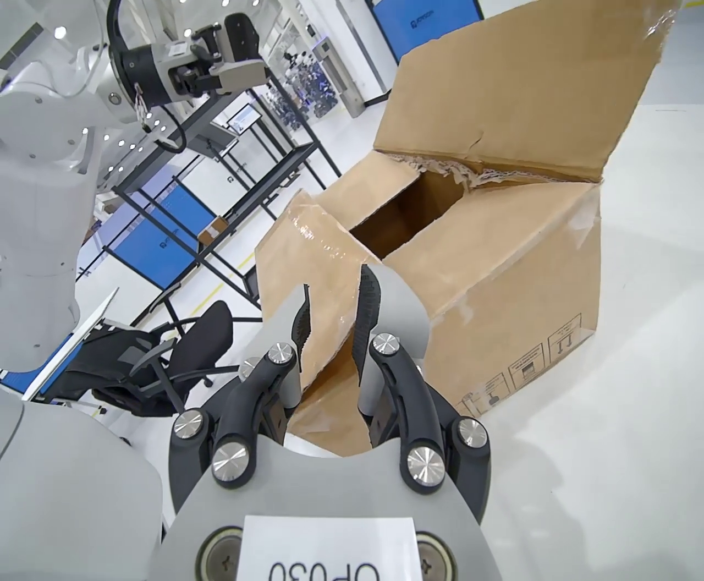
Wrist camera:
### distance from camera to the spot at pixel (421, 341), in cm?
9.5 centimetres from the camera.

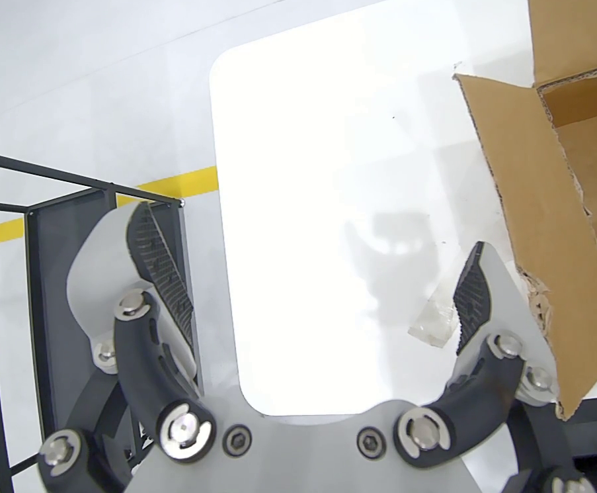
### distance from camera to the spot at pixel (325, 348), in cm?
46.1 centimetres from the camera.

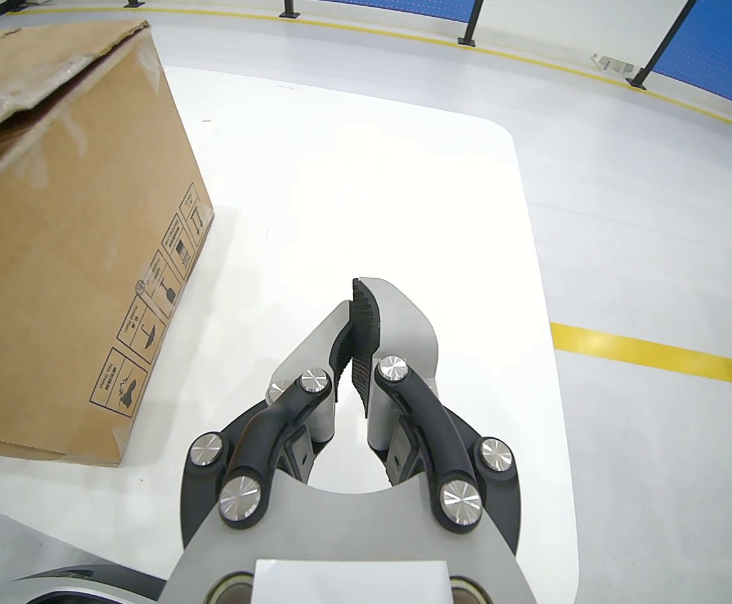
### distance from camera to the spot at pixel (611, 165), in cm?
155.9 centimetres from the camera.

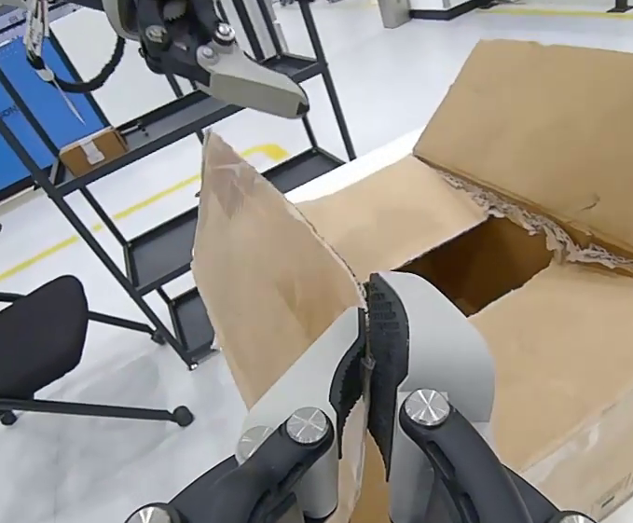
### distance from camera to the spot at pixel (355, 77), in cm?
353.3 centimetres from the camera.

